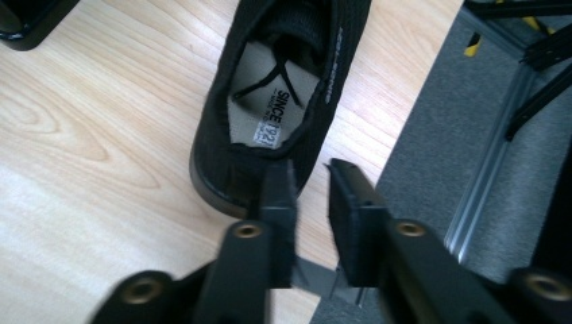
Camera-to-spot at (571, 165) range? 104.8 cm.
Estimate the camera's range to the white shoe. Can't see any white shoe.
